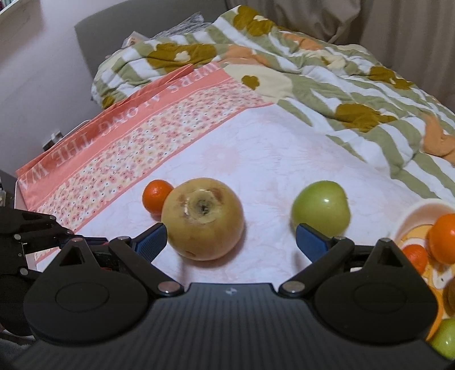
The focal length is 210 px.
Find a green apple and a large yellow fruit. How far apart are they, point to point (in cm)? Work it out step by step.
Green apple: at (321, 206), depth ≈ 16.0 cm
Large yellow fruit: at (202, 213), depth ≈ 15.6 cm
Offset in the image plane ≈ 9.5 cm
Depth offset = 16.0 − 15.6 = 0.4 cm
Straight-line distance = √(offset in the image plane² + depth offset²) = √(9.5² + 0.4²) = 9.5 cm
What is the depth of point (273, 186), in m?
0.229
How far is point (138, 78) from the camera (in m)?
0.826
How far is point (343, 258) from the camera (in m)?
0.073
